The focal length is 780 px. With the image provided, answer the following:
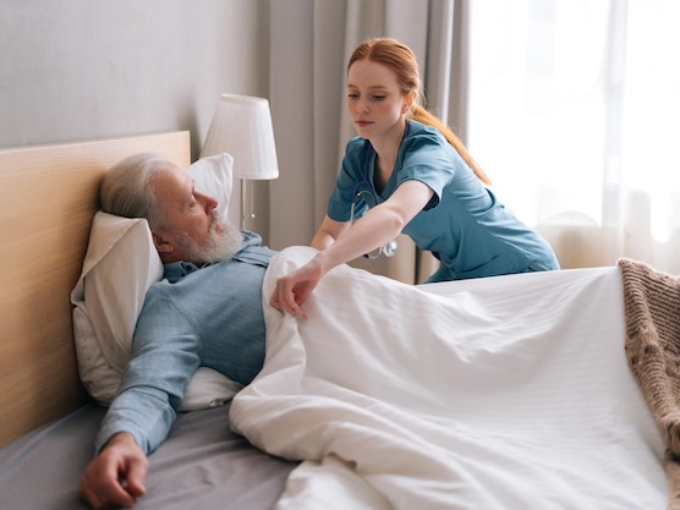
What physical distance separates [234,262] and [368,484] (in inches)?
29.5

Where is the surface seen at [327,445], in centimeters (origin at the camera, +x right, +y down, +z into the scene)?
(-2, 29, 118)

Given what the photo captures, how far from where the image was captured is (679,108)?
9.01 ft

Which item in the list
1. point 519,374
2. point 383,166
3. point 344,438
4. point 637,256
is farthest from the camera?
point 637,256

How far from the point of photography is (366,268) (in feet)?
10.3

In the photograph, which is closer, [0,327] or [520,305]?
[0,327]

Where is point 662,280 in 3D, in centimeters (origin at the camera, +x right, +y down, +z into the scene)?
(61, 5, 150)

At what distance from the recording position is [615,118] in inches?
111

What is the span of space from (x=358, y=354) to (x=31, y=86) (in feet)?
2.64

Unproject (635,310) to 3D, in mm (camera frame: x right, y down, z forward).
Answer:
(540, 101, 1435)

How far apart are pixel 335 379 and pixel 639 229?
185 cm

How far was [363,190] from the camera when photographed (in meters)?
2.10

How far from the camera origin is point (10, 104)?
1.43 meters

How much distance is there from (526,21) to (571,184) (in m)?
0.62

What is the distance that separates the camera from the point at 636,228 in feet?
9.31

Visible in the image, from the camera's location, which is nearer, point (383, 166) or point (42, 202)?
point (42, 202)

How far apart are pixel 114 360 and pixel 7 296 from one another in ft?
0.86

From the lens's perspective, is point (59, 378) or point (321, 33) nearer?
point (59, 378)

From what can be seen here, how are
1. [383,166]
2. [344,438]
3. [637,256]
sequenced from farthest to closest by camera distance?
[637,256], [383,166], [344,438]

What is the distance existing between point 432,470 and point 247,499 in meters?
0.27

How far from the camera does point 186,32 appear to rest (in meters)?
2.25

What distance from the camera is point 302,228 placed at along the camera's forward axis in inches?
124

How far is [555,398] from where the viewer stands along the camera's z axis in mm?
1354
